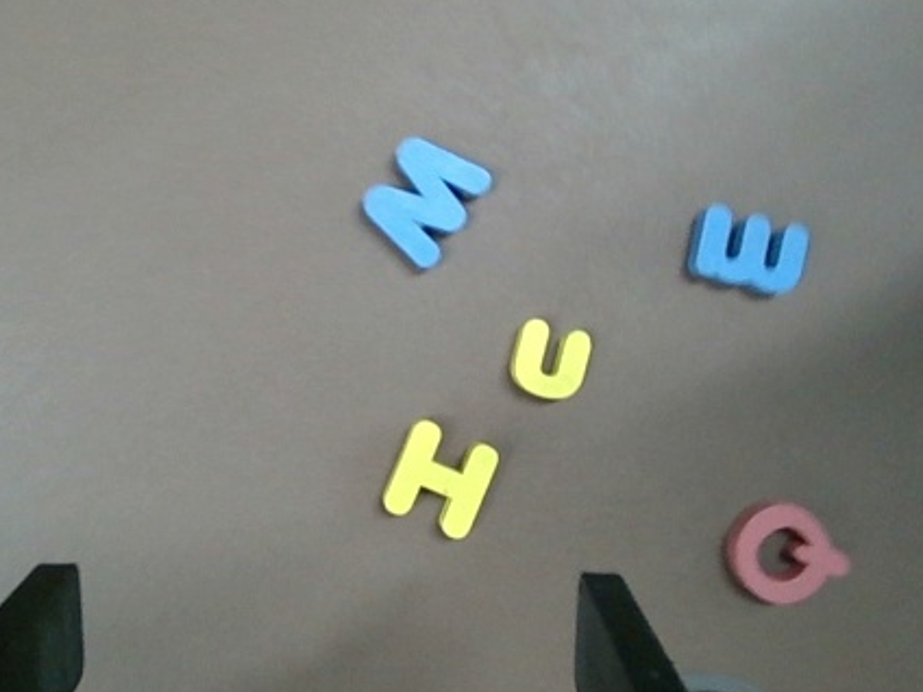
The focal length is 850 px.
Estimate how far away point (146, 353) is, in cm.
27.8
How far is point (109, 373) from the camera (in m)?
0.278
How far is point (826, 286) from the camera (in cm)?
29.1
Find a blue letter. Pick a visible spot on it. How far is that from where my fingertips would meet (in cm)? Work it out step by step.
Where the fingertips would meet: pixel (330, 613), depth: about 16.4 cm
Blue letter: pixel (403, 214), depth: about 27.7 cm
Ahead = object depth - fingertip depth = 27.7 - 16.4 = 11.3 cm
Right of the fingertips: about 1.7 cm
Down from the fingertips: about -8.8 cm
Distance = sqrt(ahead^2 + right^2 + down^2) = sqrt(11.3^2 + 1.7^2 + (-8.8)^2) = 14.4 cm
